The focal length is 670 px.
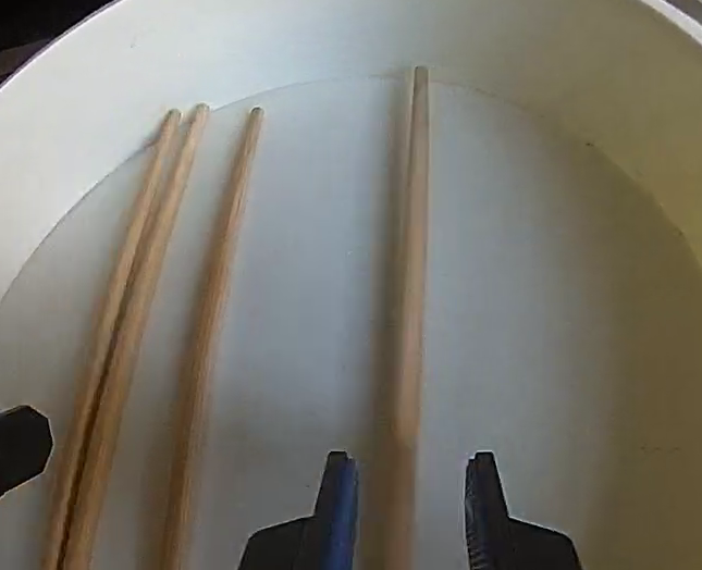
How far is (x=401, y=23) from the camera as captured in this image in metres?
0.195

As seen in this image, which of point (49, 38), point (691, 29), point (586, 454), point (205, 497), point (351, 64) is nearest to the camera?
point (691, 29)

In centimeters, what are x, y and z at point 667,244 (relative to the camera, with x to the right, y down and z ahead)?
(8.2, -1.2, 16.1)

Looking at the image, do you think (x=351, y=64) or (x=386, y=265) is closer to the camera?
(x=386, y=265)

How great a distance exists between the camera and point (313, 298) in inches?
7.43

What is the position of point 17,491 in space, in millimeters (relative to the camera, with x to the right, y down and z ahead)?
(-111, 66, 195)

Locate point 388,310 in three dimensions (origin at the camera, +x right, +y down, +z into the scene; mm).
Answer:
(10, 7, 178)

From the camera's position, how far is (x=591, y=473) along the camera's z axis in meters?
0.143

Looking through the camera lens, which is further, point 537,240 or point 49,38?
point 49,38

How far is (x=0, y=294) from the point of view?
239mm

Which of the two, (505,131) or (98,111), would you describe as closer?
(505,131)

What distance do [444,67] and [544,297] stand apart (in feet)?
0.271

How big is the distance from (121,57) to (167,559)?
164 mm

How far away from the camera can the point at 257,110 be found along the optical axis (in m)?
0.227

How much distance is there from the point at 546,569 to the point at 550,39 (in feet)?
0.442

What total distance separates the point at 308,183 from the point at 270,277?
0.110 feet

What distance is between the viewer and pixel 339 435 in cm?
16.8

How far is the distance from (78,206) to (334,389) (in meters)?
0.138

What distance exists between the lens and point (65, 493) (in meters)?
0.184

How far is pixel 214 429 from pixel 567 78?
0.136 meters

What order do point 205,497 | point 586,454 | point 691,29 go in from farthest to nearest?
point 205,497
point 586,454
point 691,29

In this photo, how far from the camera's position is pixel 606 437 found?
0.146 m

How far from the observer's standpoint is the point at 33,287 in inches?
9.25
